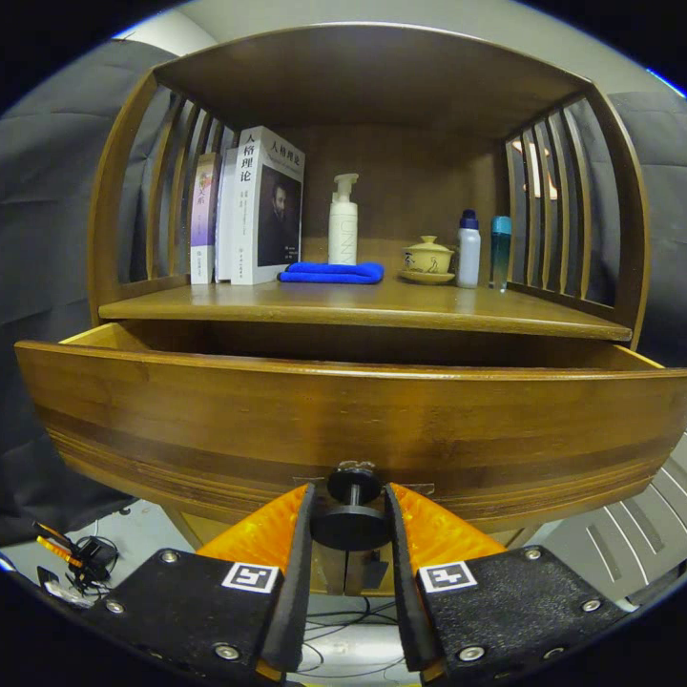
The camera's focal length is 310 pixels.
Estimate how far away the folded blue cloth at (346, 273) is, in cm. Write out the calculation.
Real size ≈ 14.4 cm
Edge pixels: (281, 273), (384, 273)
Size in the image = 384 − 281 = 103 px
Distance = focal length × real size ÷ size in the image = 310 × 14.4 ÷ 103 = 43.3 cm
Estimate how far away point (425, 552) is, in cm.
7.5
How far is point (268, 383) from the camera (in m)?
0.12
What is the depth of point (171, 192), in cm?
32.7
